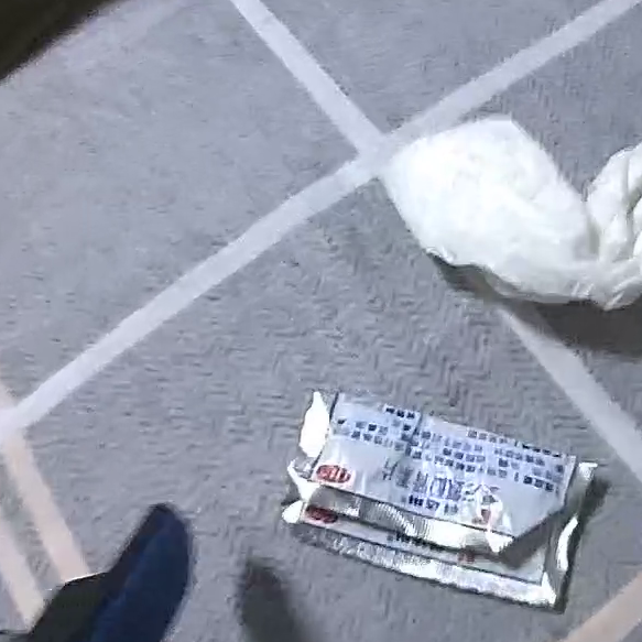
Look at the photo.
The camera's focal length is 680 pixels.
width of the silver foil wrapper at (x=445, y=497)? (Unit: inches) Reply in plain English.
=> The breadth of the silver foil wrapper at (x=445, y=497) is about 1.3 inches.
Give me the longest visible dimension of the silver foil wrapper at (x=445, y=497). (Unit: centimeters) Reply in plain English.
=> The longest visible dimension of the silver foil wrapper at (x=445, y=497) is 6.0 centimeters.
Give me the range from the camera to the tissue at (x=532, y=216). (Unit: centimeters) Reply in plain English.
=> The tissue at (x=532, y=216) is at a depth of 13.6 centimeters.
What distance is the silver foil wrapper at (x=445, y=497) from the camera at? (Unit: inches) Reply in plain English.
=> The distance from the camera to the silver foil wrapper at (x=445, y=497) is 4.9 inches.
